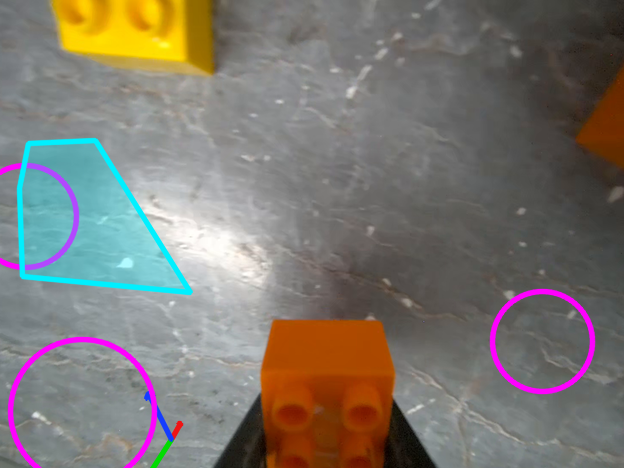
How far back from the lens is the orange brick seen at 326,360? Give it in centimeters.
7.1
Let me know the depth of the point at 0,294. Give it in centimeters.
12.3
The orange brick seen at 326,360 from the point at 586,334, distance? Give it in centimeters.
11.6
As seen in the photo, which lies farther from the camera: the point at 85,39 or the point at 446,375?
point at 446,375
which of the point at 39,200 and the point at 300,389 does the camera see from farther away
point at 39,200
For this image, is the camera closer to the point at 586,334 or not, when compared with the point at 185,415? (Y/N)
Y
